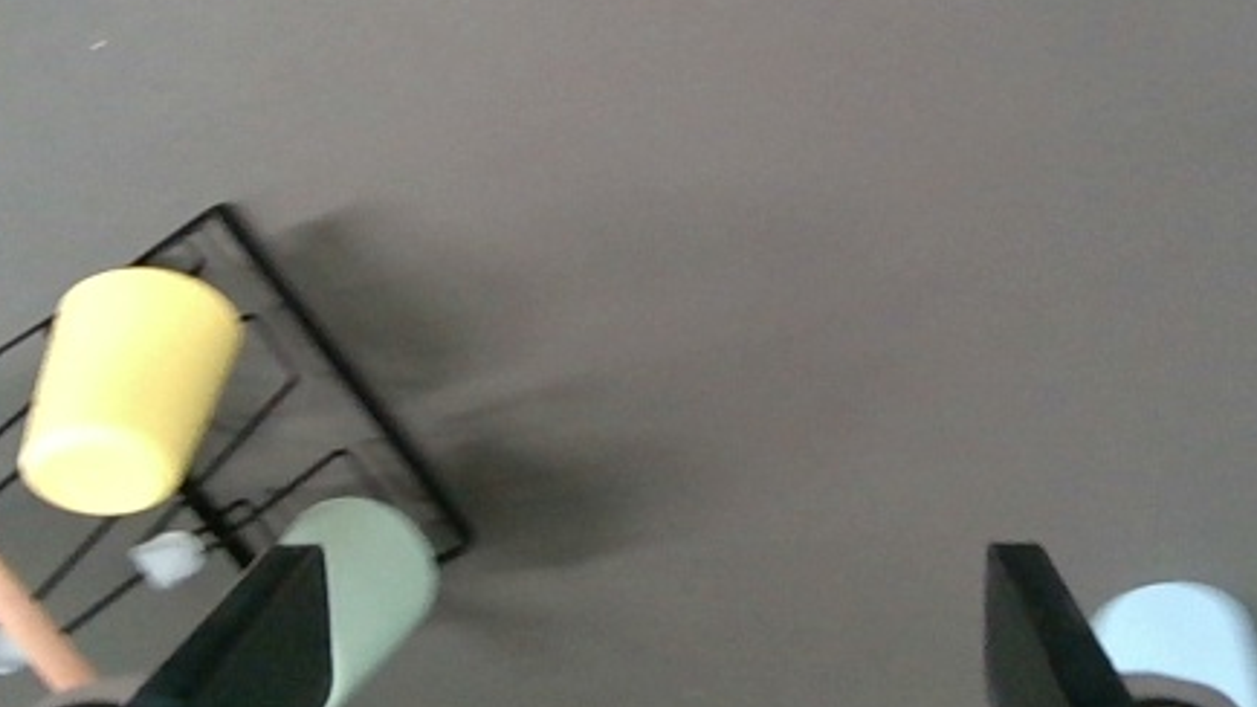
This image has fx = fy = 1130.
the yellow cup @ 143,346 actual length: 10.3 centimeters
the yellow cup @ 143,346 width: 6.7 centimeters
range to the yellow cup @ 143,346: 45.8 centimeters
